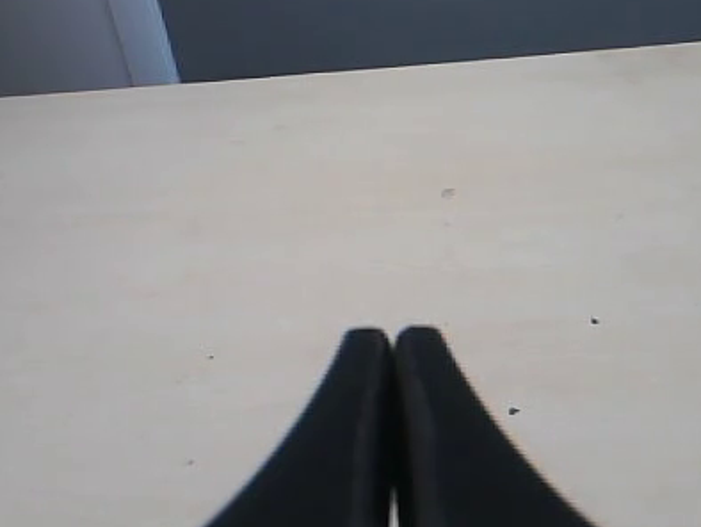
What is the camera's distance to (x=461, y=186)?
53.6 centimetres

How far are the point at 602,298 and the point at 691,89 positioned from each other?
0.249m

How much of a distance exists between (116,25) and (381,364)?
97.9 cm

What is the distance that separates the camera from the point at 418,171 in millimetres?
557

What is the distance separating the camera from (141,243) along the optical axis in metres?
0.533

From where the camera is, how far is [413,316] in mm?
445

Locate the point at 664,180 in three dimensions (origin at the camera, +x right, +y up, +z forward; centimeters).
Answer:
(18.6, 4.9, 51.1)

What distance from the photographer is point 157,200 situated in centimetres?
57.3

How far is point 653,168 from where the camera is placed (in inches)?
20.61

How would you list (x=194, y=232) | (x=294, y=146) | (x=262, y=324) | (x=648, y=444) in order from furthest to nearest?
(x=294, y=146) → (x=194, y=232) → (x=262, y=324) → (x=648, y=444)

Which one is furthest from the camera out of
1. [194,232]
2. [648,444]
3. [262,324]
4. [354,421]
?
[194,232]

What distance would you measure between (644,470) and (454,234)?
0.184 meters

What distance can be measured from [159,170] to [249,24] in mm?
430

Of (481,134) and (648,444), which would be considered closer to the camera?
(648,444)

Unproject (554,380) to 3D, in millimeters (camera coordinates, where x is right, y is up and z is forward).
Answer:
(90, -51, 394)

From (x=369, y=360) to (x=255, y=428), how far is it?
29.9cm

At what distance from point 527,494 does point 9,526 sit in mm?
342

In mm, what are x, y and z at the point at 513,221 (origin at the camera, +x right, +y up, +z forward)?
(93, 24, 498)

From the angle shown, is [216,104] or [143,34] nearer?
[216,104]

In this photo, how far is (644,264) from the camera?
45.0cm

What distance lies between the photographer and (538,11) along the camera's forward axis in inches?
37.54

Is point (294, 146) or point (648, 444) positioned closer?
point (648, 444)

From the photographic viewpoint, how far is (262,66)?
1.015 metres
